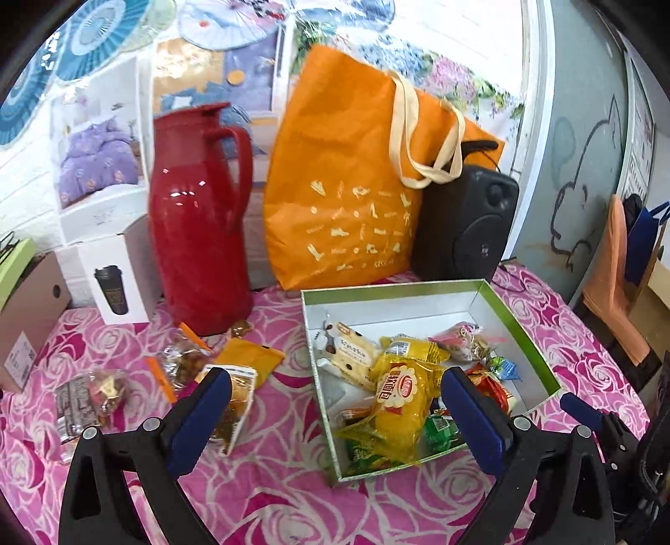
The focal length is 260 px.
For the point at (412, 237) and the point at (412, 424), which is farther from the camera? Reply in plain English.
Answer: The point at (412, 237) is more distant.
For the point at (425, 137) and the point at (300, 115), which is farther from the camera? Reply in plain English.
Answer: The point at (425, 137) is more distant.
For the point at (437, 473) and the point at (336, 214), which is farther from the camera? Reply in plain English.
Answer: The point at (336, 214) is more distant.
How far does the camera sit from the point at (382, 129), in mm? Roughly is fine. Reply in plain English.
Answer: Depth: 281 mm.
